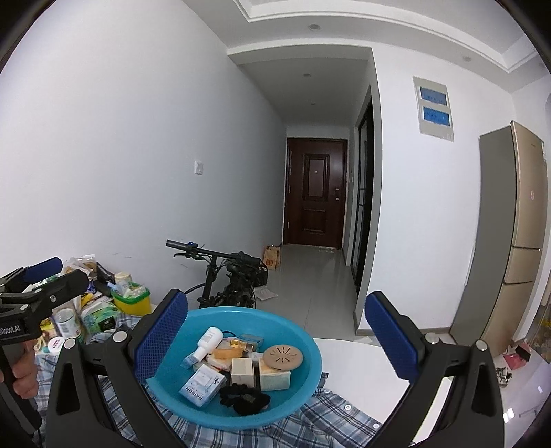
please estimate depth for the spot at [343, 304]
Answer in meters. Leave out the unit. Answer: 2.07
how far away is the spot at [251, 81] from the camera in this shot
Answer in meters. Leave out the unit. Answer: 2.00
For this photo, is the spot at [230, 255] or the spot at [380, 221] closer to the camera? Answer: spot at [230, 255]
